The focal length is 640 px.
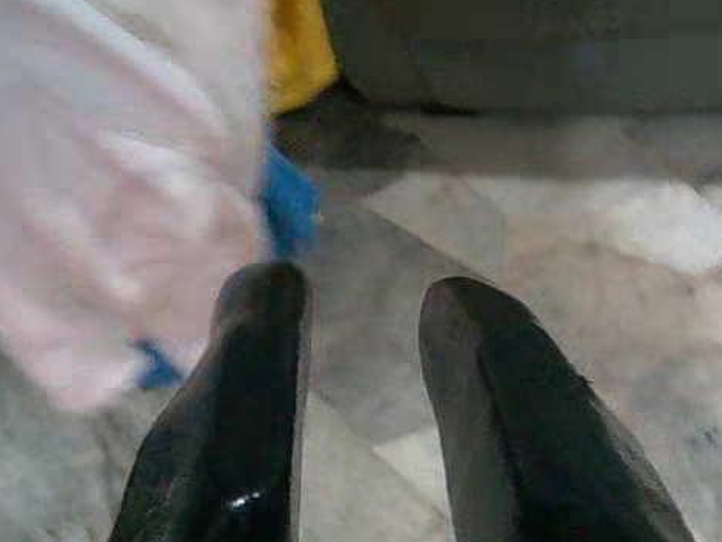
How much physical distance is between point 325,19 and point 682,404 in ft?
2.461

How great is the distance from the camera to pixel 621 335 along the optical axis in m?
0.856

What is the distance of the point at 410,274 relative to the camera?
99.4 cm

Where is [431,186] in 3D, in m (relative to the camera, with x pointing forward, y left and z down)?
(1.076, -0.119, -0.146)

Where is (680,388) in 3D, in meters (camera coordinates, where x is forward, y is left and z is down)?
(0.801, -0.398, 0.146)

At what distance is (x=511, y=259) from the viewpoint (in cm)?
95.6

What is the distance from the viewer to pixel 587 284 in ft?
2.964

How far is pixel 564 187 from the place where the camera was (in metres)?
0.990

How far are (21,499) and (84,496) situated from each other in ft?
0.472

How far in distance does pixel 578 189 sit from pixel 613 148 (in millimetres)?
90

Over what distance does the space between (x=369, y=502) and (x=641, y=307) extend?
1.479ft

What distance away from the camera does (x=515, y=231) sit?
38.47 inches

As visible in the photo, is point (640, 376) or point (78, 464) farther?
point (78, 464)

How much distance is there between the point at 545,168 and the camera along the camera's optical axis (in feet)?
3.334

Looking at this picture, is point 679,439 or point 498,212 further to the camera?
point 498,212

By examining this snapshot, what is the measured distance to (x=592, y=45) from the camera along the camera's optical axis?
0.859m
